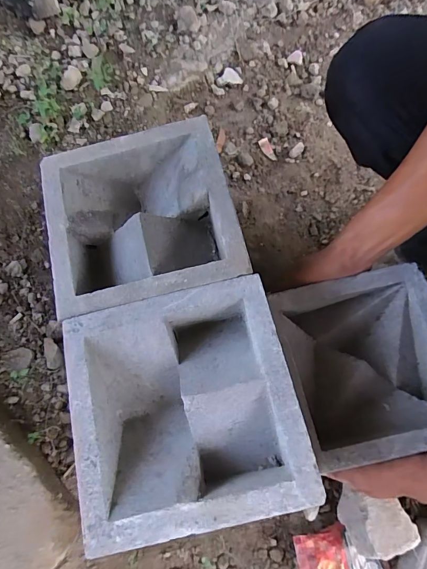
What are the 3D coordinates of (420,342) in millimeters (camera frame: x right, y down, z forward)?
(246, 70, 455)

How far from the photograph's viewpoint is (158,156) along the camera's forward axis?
42.1 cm

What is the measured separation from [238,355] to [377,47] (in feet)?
1.175

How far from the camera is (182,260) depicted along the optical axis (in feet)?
1.283

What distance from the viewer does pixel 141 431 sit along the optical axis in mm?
363

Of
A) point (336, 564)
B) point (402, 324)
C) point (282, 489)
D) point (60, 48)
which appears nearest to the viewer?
point (282, 489)

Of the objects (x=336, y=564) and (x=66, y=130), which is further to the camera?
(x=66, y=130)

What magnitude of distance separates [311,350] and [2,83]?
0.877 m

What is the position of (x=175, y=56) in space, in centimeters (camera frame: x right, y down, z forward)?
(-9.0, -52.9, 83.4)

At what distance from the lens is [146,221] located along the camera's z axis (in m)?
0.387

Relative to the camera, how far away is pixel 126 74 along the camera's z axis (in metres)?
0.812

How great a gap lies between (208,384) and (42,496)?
0.337 m

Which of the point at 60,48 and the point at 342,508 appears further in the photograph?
the point at 60,48

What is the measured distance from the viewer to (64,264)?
36.6 centimetres

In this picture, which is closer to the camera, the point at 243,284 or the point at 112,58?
the point at 243,284

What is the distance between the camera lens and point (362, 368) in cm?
43.1

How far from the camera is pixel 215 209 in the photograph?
1.242ft

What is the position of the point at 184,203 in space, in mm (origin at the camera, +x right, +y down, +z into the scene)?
(-34, -90, 402)

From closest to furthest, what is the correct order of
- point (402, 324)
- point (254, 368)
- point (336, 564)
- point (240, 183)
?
1. point (254, 368)
2. point (402, 324)
3. point (336, 564)
4. point (240, 183)

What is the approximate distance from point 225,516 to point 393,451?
206 millimetres

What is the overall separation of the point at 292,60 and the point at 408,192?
0.629 meters

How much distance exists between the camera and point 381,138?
41.8 cm

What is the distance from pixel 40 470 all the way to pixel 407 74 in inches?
26.88
